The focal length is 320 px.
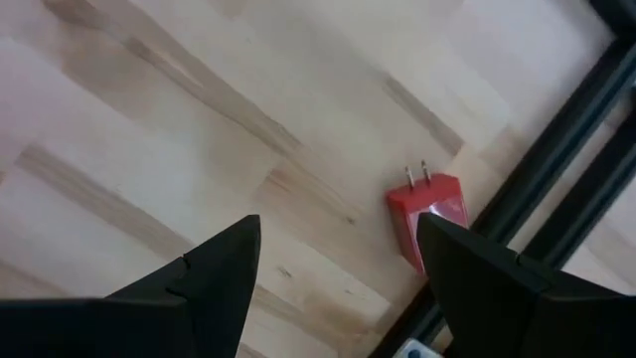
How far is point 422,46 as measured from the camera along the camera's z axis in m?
0.232

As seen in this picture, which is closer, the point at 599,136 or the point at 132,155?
the point at 132,155

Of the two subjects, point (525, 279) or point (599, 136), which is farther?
point (599, 136)

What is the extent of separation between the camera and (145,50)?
20.3cm

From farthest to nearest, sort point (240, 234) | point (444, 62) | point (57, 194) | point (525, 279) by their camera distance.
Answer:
point (444, 62) → point (57, 194) → point (240, 234) → point (525, 279)

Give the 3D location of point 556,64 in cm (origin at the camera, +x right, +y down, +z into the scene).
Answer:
(18.8, -8.9, 25.1)

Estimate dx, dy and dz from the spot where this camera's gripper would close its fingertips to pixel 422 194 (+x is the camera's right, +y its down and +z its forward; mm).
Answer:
(62, -8, 112)

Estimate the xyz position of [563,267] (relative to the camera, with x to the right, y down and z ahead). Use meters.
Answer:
(0.210, 0.075, 0.273)

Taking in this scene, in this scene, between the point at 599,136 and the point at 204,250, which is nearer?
the point at 204,250

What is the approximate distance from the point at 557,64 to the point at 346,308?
25.2cm

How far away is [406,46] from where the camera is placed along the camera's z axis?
9.07 inches

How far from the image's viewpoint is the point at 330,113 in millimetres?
228

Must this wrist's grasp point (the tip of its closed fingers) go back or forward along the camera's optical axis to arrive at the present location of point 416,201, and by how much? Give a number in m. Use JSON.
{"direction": "forward", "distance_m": 0.111}

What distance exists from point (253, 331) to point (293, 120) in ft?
0.518

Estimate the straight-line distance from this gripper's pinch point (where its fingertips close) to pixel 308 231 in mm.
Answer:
131

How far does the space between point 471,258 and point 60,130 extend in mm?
238

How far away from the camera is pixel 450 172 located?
25.0cm

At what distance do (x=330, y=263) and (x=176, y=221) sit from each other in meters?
0.114

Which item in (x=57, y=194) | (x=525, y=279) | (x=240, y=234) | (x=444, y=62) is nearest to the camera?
(x=525, y=279)

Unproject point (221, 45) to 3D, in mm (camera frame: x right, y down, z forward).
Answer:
(-62, -86, 210)

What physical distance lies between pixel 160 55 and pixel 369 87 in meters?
0.139

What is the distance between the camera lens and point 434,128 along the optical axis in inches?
9.56

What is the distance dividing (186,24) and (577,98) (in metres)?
0.292

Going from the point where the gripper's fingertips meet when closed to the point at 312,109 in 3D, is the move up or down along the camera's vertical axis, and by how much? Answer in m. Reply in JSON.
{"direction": "up", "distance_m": 0.066}

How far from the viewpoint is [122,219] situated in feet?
0.705

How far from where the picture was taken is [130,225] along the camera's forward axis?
216 millimetres

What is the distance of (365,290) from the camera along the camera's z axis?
0.252 metres
